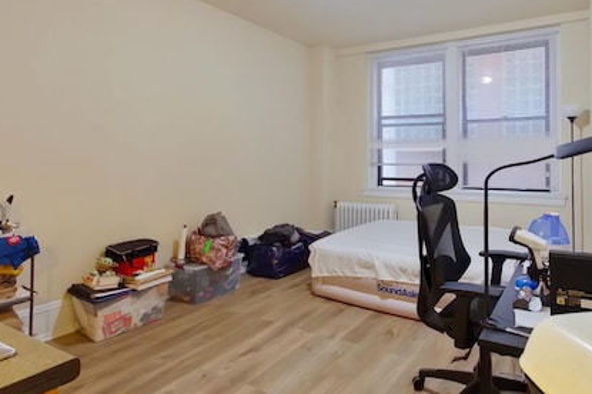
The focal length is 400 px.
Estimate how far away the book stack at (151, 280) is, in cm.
285.5
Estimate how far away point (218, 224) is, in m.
3.604
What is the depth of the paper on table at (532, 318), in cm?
136.9
